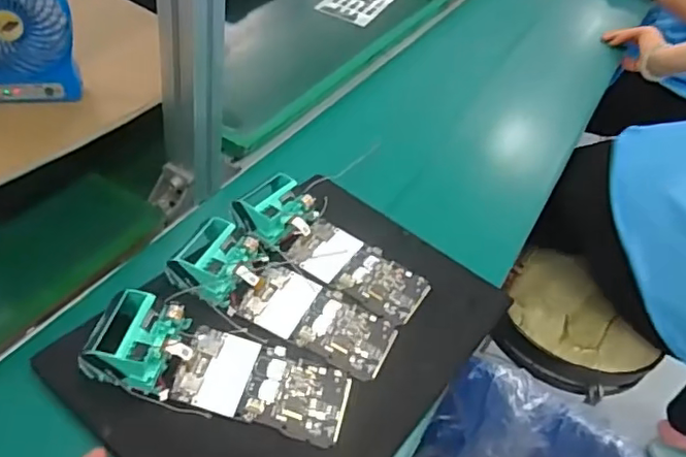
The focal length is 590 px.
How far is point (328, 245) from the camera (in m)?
0.55
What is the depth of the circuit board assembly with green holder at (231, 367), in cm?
46.1
